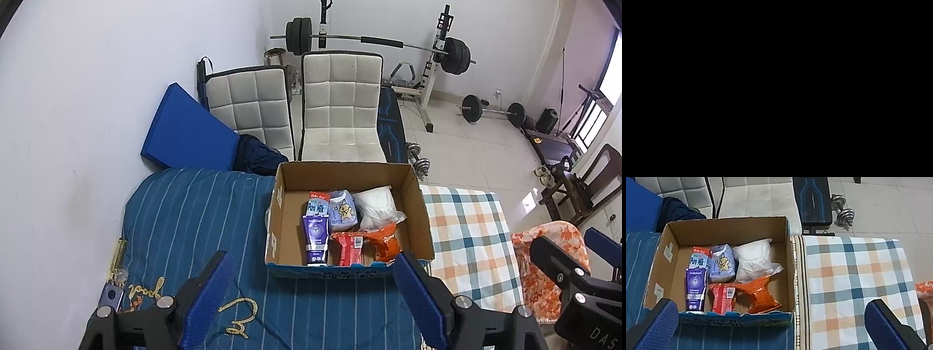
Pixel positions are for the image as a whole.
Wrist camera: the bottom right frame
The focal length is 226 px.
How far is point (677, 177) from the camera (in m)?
1.046
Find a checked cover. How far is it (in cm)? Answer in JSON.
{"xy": [849, 280], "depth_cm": 57.0}
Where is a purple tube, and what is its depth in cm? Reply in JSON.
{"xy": [695, 289], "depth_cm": 52.8}
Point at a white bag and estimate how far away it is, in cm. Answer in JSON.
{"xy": [754, 260], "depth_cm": 54.8}
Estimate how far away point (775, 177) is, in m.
1.241
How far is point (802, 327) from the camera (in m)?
0.503
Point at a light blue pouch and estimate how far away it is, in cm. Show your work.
Location: (722, 266)
Edge pixels: (709, 263), (736, 263)
Size in the image = 736 - 709 = 27 px
Actual size ≈ 7.2 cm
Distance = focal length * actual size / size in the image = 226 * 7.2 / 27 = 60.3 cm
